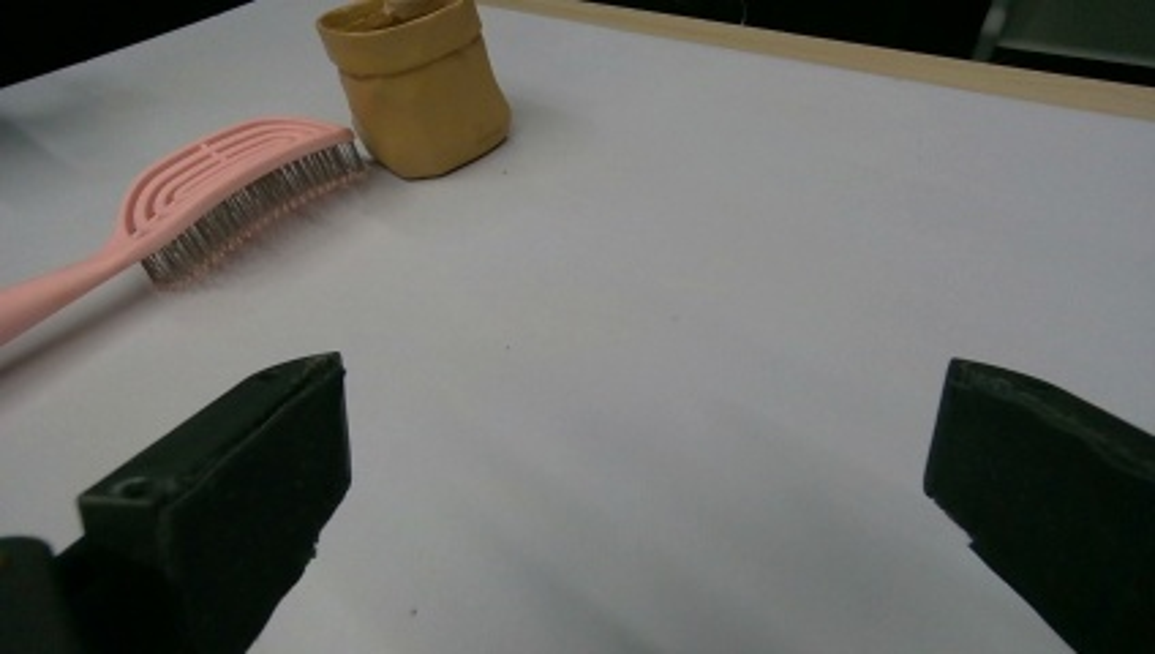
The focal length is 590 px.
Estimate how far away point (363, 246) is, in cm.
28.3
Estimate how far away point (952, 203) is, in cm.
25.5
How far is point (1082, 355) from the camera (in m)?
0.191
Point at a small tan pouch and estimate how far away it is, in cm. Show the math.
Pixel: (423, 91)
Edge pixels: (351, 104), (485, 59)
Size in the image = sqrt((485 - 351)**2 + (104 - 59)**2) = 141 px
True size ~ 7.1 cm
Depth = focal length * true size / size in the image = 590 * 7.1 / 141 = 29.7 cm
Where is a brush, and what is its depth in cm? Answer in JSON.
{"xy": [202, 200], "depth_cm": 26.8}
